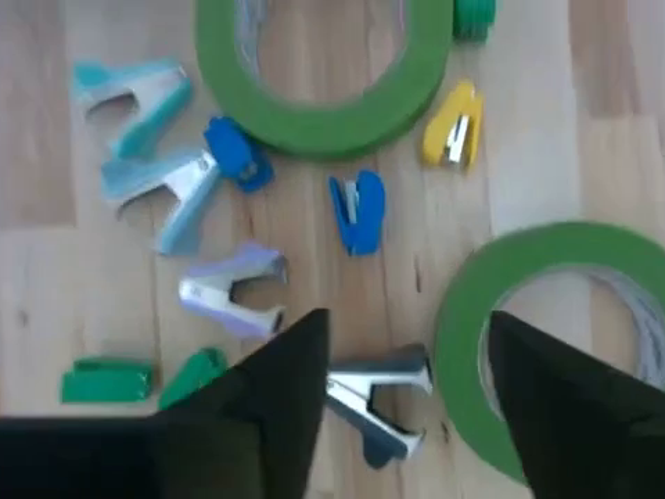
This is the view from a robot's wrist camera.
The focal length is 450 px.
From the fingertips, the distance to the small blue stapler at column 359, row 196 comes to 4.4 in.
